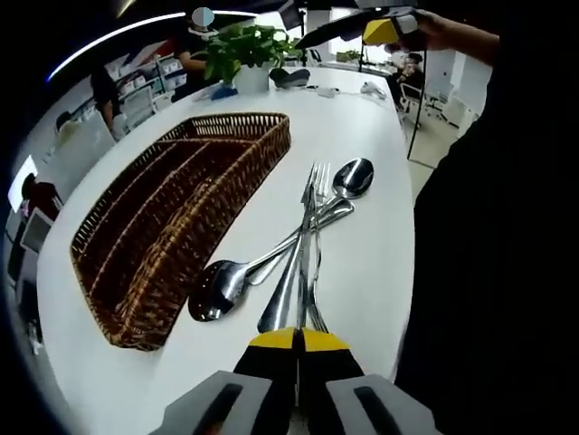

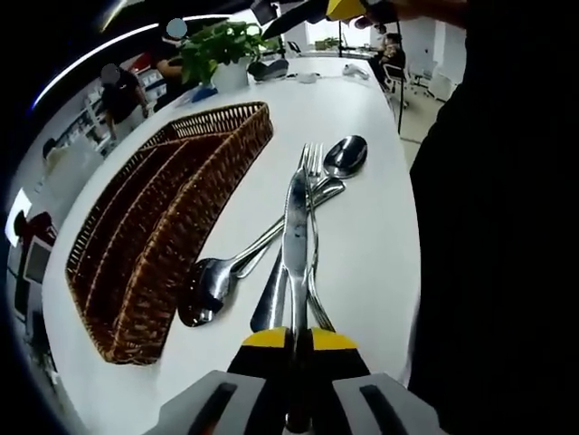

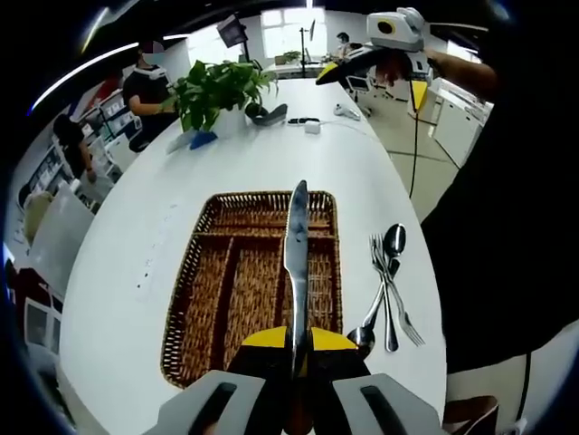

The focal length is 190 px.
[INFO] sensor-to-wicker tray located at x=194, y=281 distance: 11.8 inches
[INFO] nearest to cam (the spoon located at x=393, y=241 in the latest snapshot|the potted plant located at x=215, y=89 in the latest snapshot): the spoon
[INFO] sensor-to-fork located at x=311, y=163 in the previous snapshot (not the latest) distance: 8.1 inches
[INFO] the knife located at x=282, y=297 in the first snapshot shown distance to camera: 5.8 inches
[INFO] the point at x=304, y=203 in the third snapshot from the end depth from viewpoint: 8.3 inches
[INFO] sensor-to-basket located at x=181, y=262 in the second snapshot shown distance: 5.5 inches
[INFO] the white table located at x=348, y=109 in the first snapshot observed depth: 16.4 inches
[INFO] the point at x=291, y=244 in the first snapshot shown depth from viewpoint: 7.1 inches
